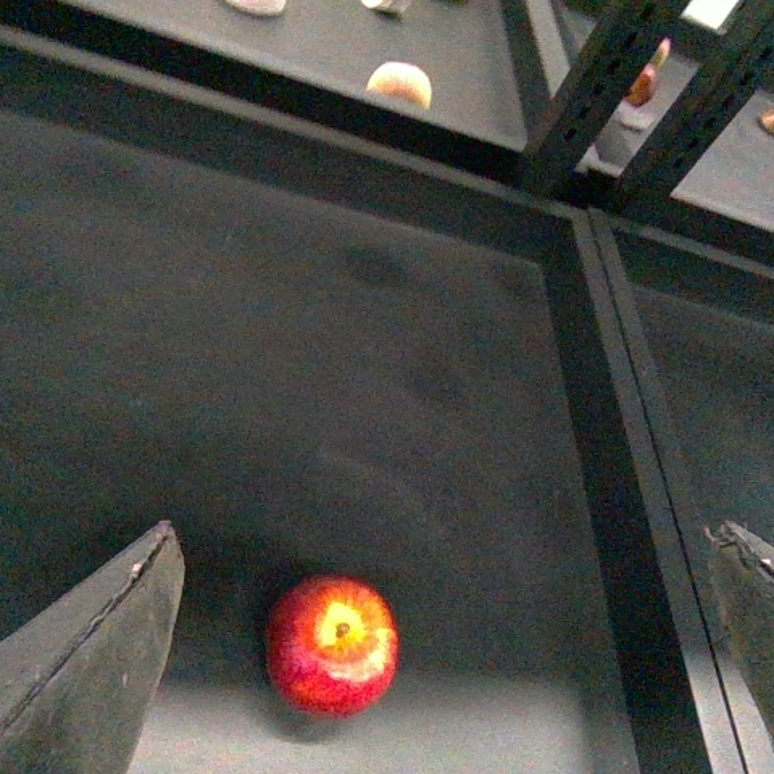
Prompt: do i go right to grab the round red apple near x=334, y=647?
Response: No

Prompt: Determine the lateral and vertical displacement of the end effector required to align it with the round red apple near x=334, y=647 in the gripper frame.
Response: Left: 3.5 cm, down: 23.1 cm

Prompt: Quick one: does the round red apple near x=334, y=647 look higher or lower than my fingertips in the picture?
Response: Lower

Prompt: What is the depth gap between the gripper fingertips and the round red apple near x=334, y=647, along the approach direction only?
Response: 16.3 cm

